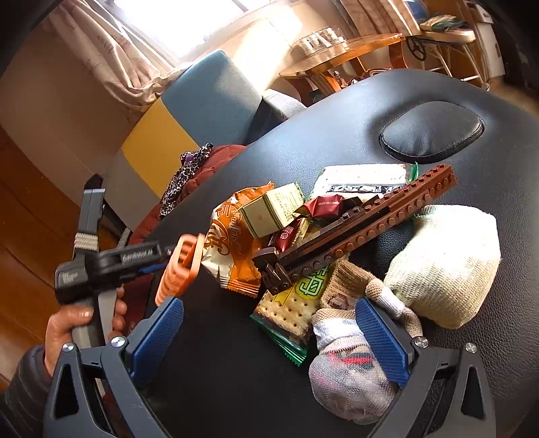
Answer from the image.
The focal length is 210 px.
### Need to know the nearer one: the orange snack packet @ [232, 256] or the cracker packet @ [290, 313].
the cracker packet

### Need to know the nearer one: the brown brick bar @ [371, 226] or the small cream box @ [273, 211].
the brown brick bar

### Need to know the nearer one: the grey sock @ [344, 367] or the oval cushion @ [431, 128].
the grey sock

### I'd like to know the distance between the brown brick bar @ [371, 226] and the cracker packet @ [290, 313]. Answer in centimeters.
7.9 centimeters

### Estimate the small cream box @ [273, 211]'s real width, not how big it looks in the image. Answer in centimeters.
3.0 centimeters

